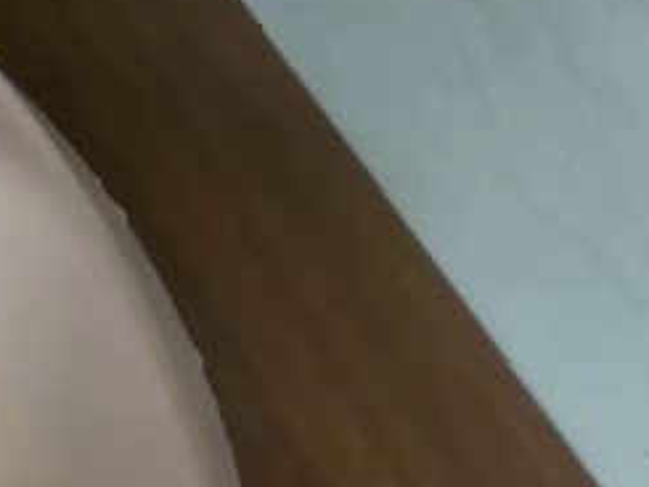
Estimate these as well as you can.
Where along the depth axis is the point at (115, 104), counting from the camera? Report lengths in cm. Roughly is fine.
Approximately 45 centimeters.
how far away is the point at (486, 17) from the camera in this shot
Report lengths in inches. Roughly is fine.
Approximately 18 inches.
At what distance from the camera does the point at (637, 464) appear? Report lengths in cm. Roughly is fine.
Approximately 46 centimeters.
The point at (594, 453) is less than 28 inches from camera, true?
Yes.
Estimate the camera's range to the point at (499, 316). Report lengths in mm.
Approximately 496 millimeters.
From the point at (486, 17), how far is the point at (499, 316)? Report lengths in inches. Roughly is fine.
Approximately 6 inches.
